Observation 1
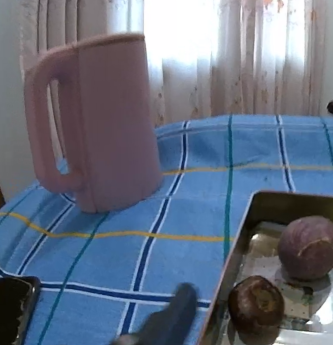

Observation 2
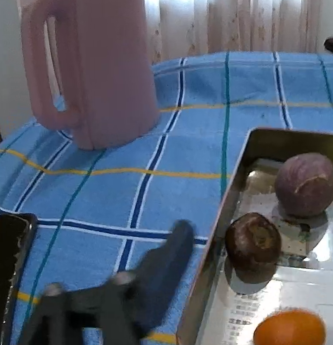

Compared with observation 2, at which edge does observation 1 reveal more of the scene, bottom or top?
top
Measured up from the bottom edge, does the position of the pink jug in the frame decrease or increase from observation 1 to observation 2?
increase
